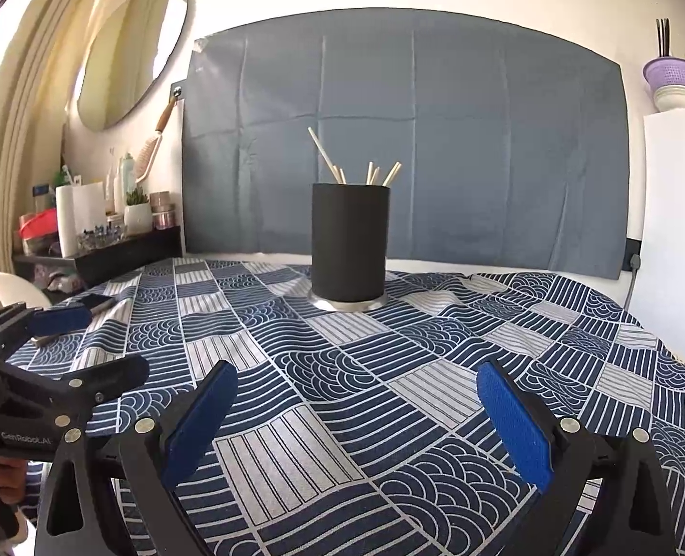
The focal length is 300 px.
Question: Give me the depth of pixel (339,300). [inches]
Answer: I'd say 15.1 inches.

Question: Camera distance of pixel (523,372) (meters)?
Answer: Pixel (523,372) sits about 0.240 meters away.

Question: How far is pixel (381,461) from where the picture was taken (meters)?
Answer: It's 0.158 meters away.

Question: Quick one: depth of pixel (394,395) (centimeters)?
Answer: Estimated at 22.4 centimeters.

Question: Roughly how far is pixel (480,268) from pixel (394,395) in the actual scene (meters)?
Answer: Close to 0.466 meters.

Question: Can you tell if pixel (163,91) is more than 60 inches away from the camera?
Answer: no

